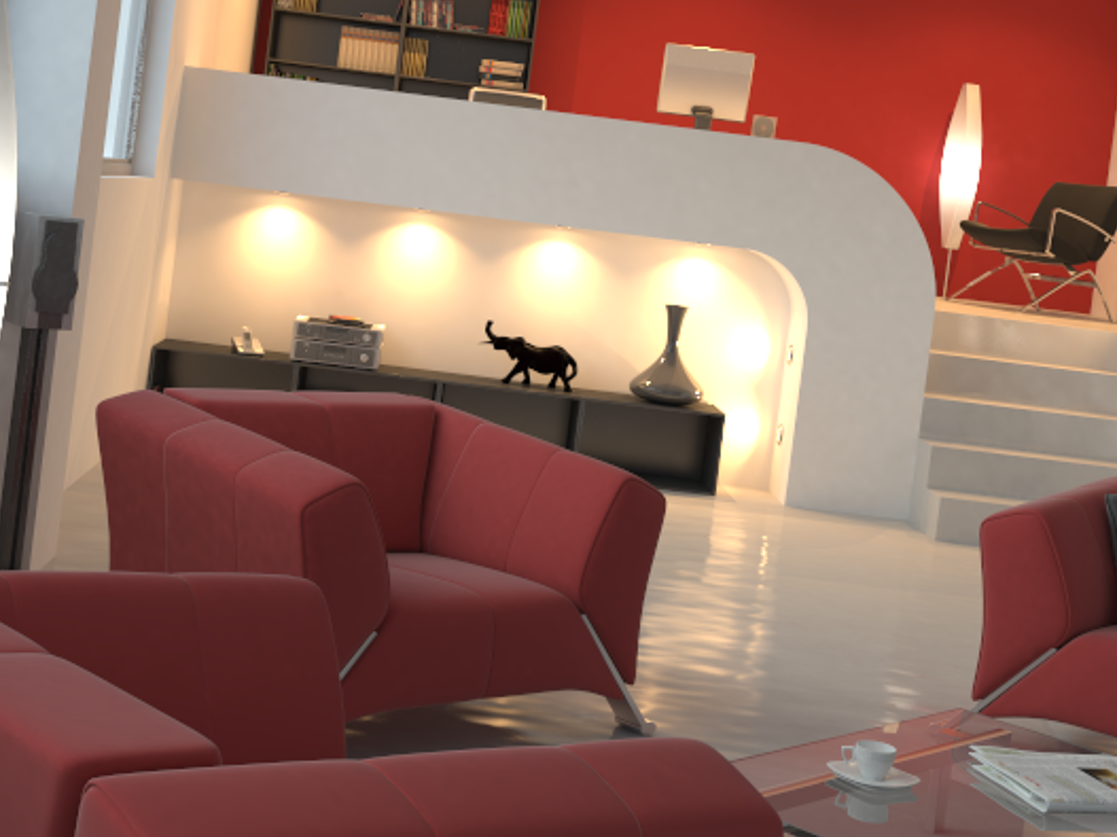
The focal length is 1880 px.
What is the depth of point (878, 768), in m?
3.623
